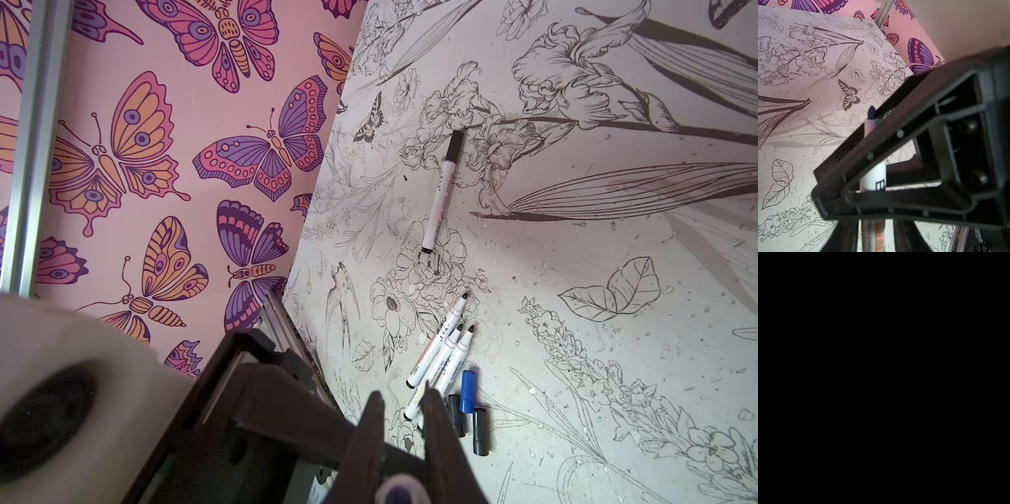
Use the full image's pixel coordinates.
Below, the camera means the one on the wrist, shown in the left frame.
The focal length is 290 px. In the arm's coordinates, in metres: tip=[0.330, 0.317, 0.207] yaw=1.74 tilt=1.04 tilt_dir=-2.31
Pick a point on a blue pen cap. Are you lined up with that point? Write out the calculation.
Blue pen cap: pixel (467, 390)
Spot straight below the gripper: (580, 362)
Gap right in the picture ~ -0.099 m
Gap up in the picture ~ -0.030 m
Picture right, in the arm's axes = (cos(yaw), sin(yaw)) = (cos(1.74), sin(1.74)) = (-0.168, 0.986)
Picture up, in the arm's axes = (-sin(yaw), cos(yaw)) = (-0.986, -0.168)
Move = gap right * picture right + gap up * picture up = -0.099 * (-0.168, 0.986) + (-0.030) * (-0.986, -0.168) = (0.046, -0.093) m
Target = tip + move = (0.330, 0.317) + (0.046, -0.093) = (0.376, 0.224) m
Distance to move = sqrt(0.046**2 + (-0.093)**2) = 0.104 m
Lined up (within 0.02 m)? 0.104 >= 0.02, so no
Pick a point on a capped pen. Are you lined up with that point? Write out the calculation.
Capped pen: pixel (440, 193)
Spot straight below the gripper: (580, 362)
Gap right in the picture ~ -0.112 m
Gap up in the picture ~ 0.166 m
Picture right, in the arm's axes = (cos(yaw), sin(yaw)) = (cos(1.74), sin(1.74)) = (-0.168, 0.986)
Picture up, in the arm's axes = (-sin(yaw), cos(yaw)) = (-0.986, -0.168)
Move = gap right * picture right + gap up * picture up = -0.112 * (-0.168, 0.986) + 0.166 * (-0.986, -0.168) = (-0.145, -0.138) m
Target = tip + move = (0.330, 0.317) + (-0.145, -0.138) = (0.185, 0.179) m
Distance to move = sqrt((-0.145)**2 + (-0.138)**2) = 0.200 m
Lined up (within 0.02 m)? 0.200 >= 0.02, so no
